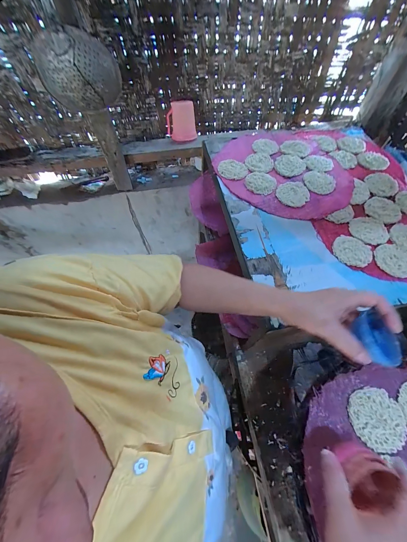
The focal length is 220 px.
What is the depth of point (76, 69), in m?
0.498
